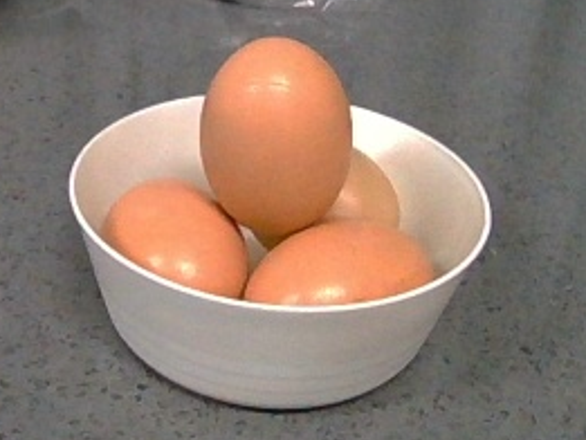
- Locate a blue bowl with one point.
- no blue bowl in view
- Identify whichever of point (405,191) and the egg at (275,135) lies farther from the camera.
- point (405,191)
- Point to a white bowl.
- (216,344)
